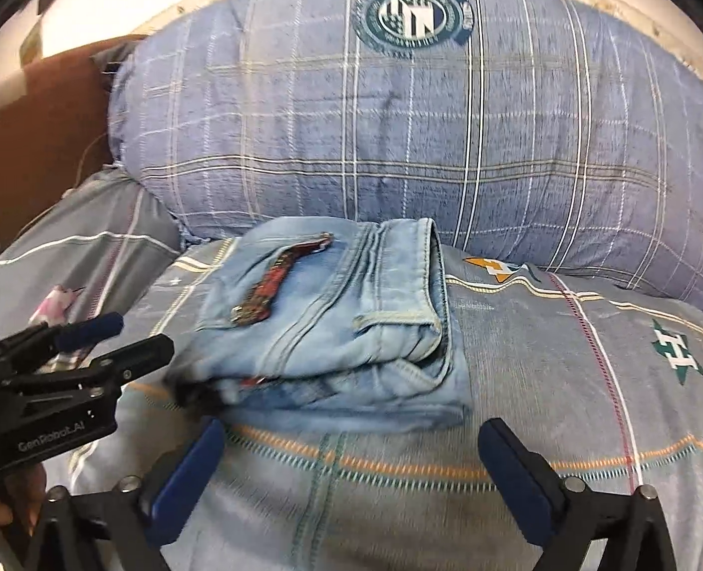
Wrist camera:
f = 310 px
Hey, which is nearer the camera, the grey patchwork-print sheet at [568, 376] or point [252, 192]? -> The grey patchwork-print sheet at [568, 376]
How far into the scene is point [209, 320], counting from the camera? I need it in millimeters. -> 217 mm
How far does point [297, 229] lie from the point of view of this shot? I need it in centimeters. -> 29.0 cm
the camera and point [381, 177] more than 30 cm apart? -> Yes
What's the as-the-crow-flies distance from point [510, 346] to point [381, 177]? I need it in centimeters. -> 24.6 cm
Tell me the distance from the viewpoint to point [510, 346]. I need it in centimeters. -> 22.4 cm
